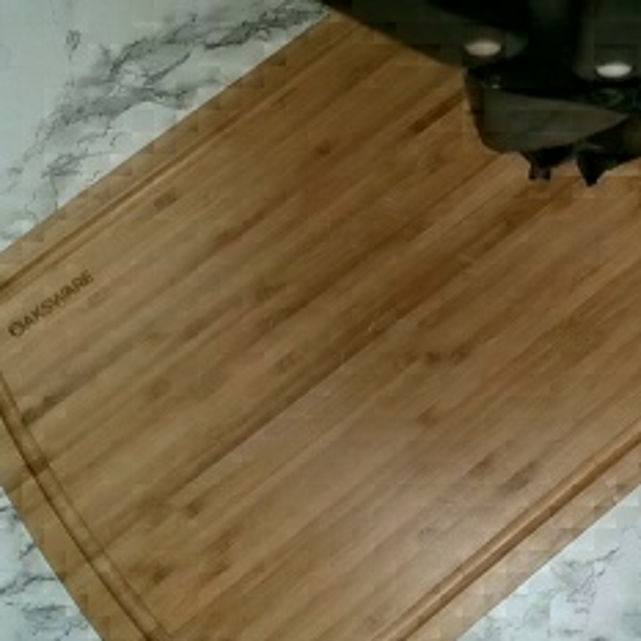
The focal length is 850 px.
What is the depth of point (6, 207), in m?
0.466
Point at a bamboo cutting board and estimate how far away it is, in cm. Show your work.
Position in the image: (375, 400)
Endpoints: (227, 92), (562, 542)
Apparent size = sqrt((562 - 227)^2 + (542 - 92)^2) = 561 px
Physical size: about 29.2 cm
Depth = focal length * physical size / apparent size = 850 * 29.2 / 561 = 44.2 cm
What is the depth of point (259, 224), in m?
0.442
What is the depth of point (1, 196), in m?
0.468
